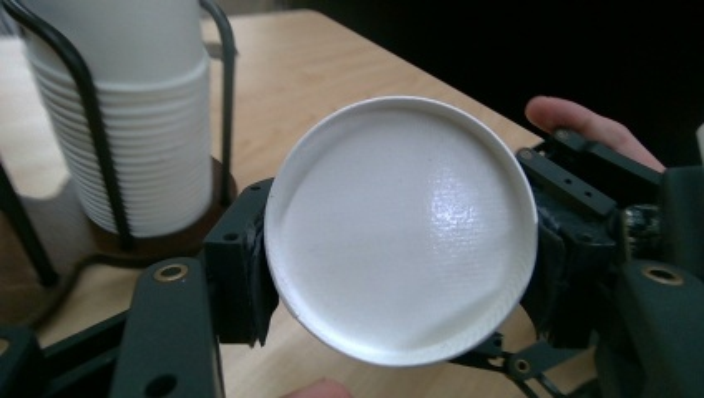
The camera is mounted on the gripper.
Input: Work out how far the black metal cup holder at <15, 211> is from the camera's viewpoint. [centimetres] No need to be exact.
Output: Maybe 15 centimetres.
